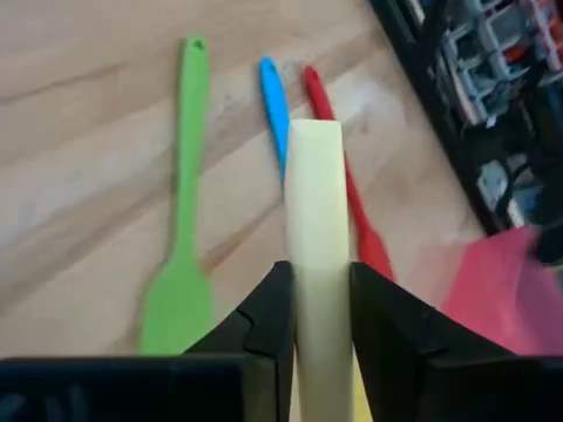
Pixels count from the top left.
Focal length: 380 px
distance camera to the cream handle at <318, 247> (metres): 0.11
closest between the point at <544, 196> and the green spatula at <183, 251>: point at <544, 196>
the point at <231, 141> range from camera (metres): 0.24
measured depth of the point at <359, 218> (metres): 0.32
the point at <36, 69> or the point at <317, 294> in front: point at <317, 294>
camera range to the point at <541, 337> (metres): 0.51
the point at <481, 197> camera distance (metres): 0.50
the green spatula at <183, 251>–the cream handle at <318, 247> distance (metres): 0.11
